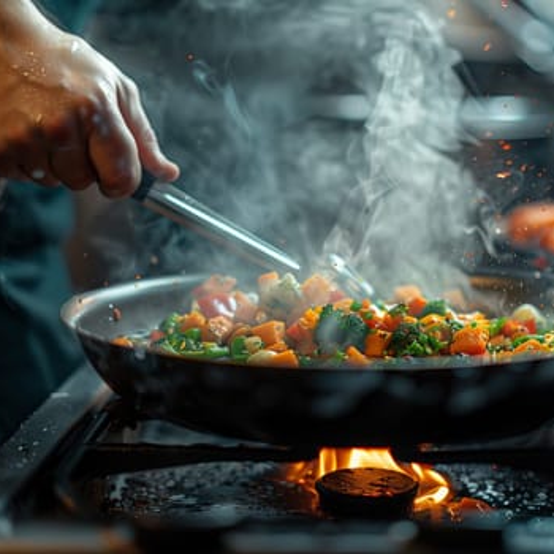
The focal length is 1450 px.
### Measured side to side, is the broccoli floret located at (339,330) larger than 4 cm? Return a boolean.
false

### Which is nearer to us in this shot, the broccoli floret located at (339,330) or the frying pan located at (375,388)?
frying pan

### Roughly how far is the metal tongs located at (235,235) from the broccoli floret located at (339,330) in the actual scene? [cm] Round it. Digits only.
10

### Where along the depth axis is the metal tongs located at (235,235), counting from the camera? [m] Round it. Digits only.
0.81

